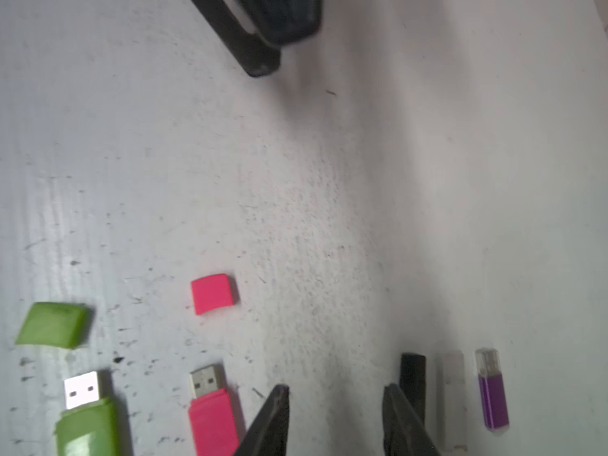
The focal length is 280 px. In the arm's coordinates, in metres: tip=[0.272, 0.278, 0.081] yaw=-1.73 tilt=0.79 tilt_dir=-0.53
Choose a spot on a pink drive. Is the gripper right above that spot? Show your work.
Pink drive: at (213, 428)
Where the gripper would land: (296, 368)
Offset right in the picture ≈ -0.041 m
Offset up in the picture ≈ -0.023 m
Picture right, in the arm's axes = (cos(yaw), sin(yaw)) = (cos(-1.73), sin(-1.73)) = (-0.159, -0.987)
Picture up, in the arm's axes = (-sin(yaw), cos(yaw)) = (0.987, -0.159)
Move = offset right * picture right + offset up * picture up = -0.041 * (-0.159, -0.987) + (-0.023) * (0.987, -0.159) = (-0.016, 0.044) m
New position = tip + move = (0.272, 0.278) + (-0.016, 0.044) = (0.256, 0.322) m
Length of the move = sqrt((-0.016)^2 + 0.044^2) = 0.047 m
Lined up (within 0.02 m)? 0.047 >= 0.02, so no
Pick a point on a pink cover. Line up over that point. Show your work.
Pink cover: at (214, 294)
Where the gripper would land: (296, 368)
Offset right in the picture ≈ -0.046 m
Offset up in the picture ≈ 0.036 m
Picture right, in the arm's axes = (cos(yaw), sin(yaw)) = (cos(-1.73), sin(-1.73)) = (-0.159, -0.987)
Picture up, in the arm's axes = (-sin(yaw), cos(yaw)) = (0.987, -0.159)
Move = offset right * picture right + offset up * picture up = -0.046 * (-0.159, -0.987) + 0.036 * (0.987, -0.159) = (0.043, 0.040) m
New position = tip + move = (0.272, 0.278) + (0.043, 0.040) = (0.315, 0.318) m
Length of the move = sqrt(0.043^2 + 0.040^2) = 0.059 m
Lined up before moving (within 0.02 m)? 0.059 >= 0.02, so no
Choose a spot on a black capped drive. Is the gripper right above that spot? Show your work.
Black capped drive: at (412, 377)
Where the gripper would land: (296, 368)
Offset right in the picture ≈ 0.072 m
Offset up in the picture ≈ -0.008 m
Picture right, in the arm's axes = (cos(yaw), sin(yaw)) = (cos(-1.73), sin(-1.73)) = (-0.159, -0.987)
Picture up, in the arm's axes = (-sin(yaw), cos(yaw)) = (0.987, -0.159)
Move = offset right * picture right + offset up * picture up = 0.072 * (-0.159, -0.987) + (-0.008) * (0.987, -0.159) = (-0.019, -0.070) m
New position = tip + move = (0.272, 0.278) + (-0.019, -0.070) = (0.253, 0.208) m
Length of the move = sqrt((-0.019)^2 + (-0.070)^2) = 0.073 m
Lined up (within 0.02 m)? 0.073 >= 0.02, so no
